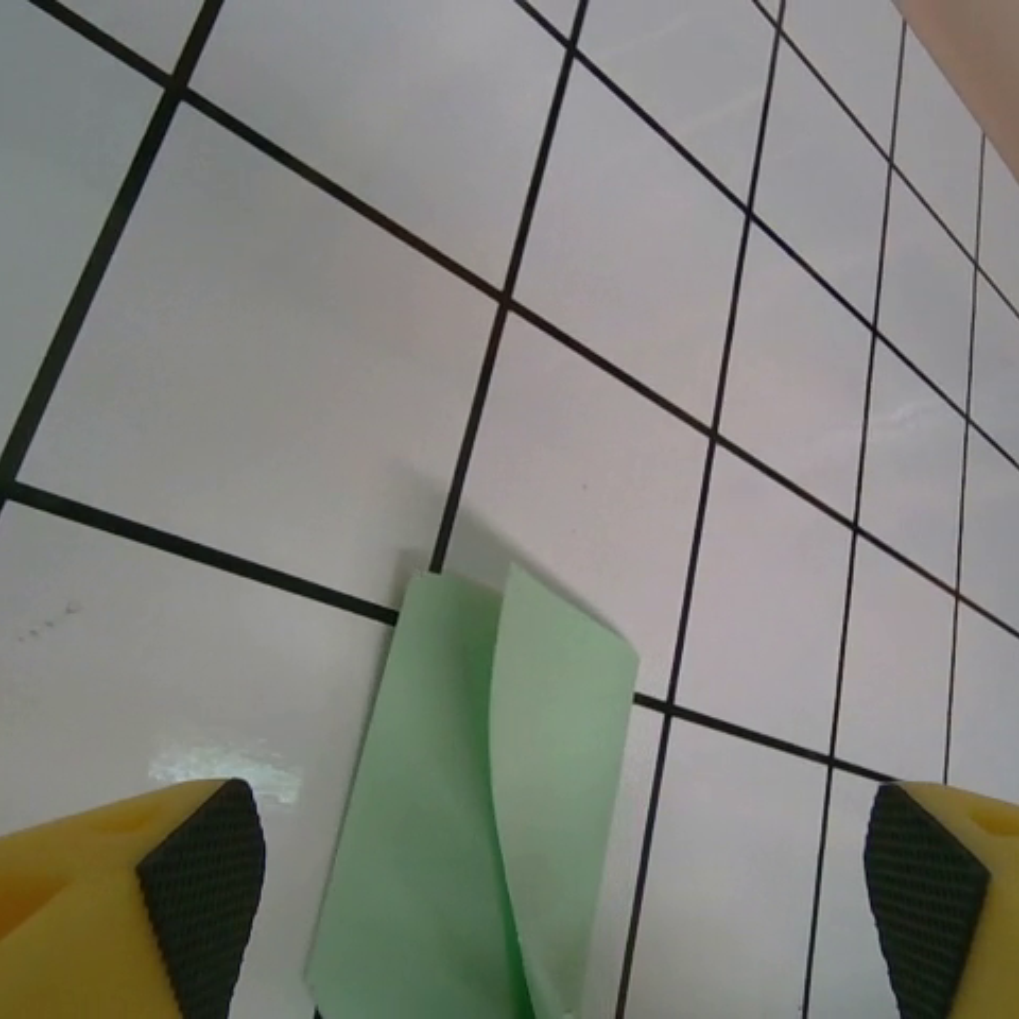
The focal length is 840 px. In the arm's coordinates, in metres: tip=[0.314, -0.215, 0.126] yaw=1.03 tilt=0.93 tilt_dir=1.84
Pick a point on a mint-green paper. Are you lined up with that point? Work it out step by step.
Mint-green paper: at (459, 907)
Where the gripper would land if it went straight down: (193, 737)
Error right in the image ~ 0.071 m
Error up in the image ~ -0.048 m
Image right, in the arm's axes = (cos(yaw), sin(yaw)) = (cos(1.03), sin(1.03)) = (0.515, 0.857)
Image up, in the arm's axes = (-sin(yaw), cos(yaw)) = (-0.857, 0.515)
Move = error right * image right + error up * image up = 0.071 * (0.515, 0.857) + (-0.048) * (-0.857, 0.515) = (0.078, 0.036) m
Goal = tip + move = (0.314, -0.215) + (0.078, 0.036) = (0.392, -0.179) m
Distance to move = sqrt(0.078**2 + 0.036**2) = 0.086 m
Lined up (within 0.02 m)? 0.086 >= 0.02, so no
